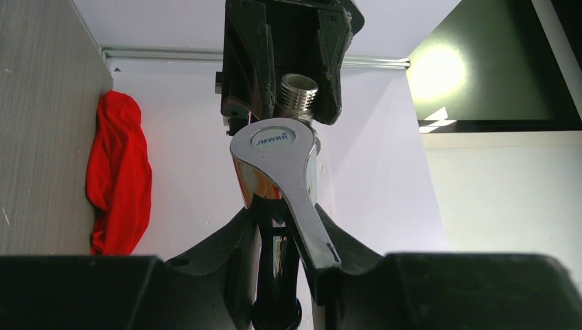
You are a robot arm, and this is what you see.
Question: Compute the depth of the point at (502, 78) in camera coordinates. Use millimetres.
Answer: 1380

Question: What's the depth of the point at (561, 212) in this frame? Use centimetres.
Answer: 119.8

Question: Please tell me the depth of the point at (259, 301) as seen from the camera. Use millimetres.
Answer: 108

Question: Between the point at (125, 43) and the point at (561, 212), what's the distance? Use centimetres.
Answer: 169.0

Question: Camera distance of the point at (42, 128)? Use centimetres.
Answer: 44.9

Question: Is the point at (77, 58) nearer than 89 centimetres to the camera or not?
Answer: Yes.

